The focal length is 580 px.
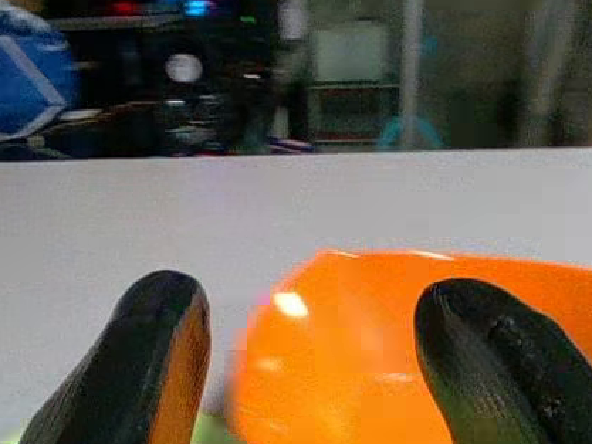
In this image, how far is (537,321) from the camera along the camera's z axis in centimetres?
8.0

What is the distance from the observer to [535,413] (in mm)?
66

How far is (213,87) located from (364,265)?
71.7 centimetres

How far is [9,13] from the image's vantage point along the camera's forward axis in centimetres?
85.8

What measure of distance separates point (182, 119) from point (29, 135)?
22.3 cm

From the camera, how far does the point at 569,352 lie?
0.073 m

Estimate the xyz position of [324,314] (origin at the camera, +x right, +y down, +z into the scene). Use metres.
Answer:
(0.014, 0.047, 0.291)

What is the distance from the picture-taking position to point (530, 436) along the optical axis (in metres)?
0.066

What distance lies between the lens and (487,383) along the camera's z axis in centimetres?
7.7

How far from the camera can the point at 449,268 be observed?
0.308 m

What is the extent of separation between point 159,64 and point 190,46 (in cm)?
6.1

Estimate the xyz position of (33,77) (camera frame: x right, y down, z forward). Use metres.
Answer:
(-0.382, -0.210, 0.833)

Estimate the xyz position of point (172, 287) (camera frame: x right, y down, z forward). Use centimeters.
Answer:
(-2.0, 1.1, 9.3)

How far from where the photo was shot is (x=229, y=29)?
1014 mm

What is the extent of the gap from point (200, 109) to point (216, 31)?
19.0cm

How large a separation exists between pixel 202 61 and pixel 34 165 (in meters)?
0.360

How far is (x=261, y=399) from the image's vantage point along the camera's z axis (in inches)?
8.93
